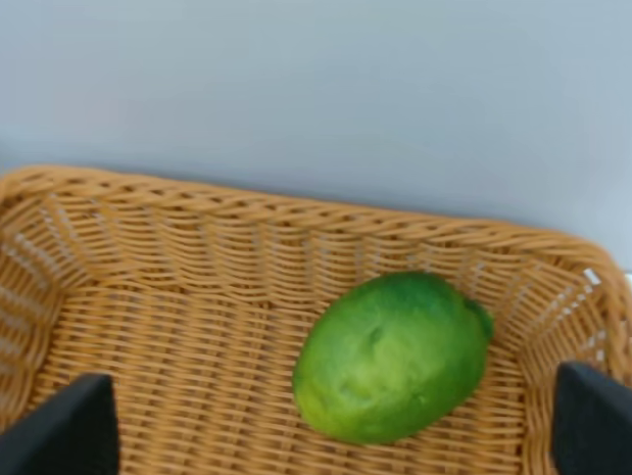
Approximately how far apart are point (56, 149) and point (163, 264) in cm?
8.3

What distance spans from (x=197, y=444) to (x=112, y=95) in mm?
173

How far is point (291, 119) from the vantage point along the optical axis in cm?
28.6

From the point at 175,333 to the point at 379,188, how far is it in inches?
5.32

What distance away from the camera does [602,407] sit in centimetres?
10.2

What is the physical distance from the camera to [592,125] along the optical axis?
0.870 ft

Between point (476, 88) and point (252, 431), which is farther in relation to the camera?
point (252, 431)

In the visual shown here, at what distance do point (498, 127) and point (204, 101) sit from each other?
0.435ft

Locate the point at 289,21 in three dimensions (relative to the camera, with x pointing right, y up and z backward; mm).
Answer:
(-10, 84, -241)

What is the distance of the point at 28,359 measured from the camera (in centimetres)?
31.8

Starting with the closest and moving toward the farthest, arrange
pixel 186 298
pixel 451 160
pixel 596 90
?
pixel 596 90, pixel 451 160, pixel 186 298

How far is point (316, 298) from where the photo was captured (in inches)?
13.29

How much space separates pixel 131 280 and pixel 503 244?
20.2 cm

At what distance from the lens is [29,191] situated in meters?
0.301

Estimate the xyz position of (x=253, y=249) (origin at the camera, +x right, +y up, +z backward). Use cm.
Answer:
(-3.2, -0.6, -32.0)

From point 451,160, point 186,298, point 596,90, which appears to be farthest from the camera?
point 186,298

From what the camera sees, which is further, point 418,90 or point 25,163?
point 25,163

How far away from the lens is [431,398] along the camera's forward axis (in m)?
0.270

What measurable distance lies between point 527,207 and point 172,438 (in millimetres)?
214

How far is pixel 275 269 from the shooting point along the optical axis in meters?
0.329

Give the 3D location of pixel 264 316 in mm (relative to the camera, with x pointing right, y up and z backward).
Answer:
(-28, -43, -337)

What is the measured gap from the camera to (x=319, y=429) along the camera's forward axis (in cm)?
28.9

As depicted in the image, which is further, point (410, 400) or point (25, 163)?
point (25, 163)
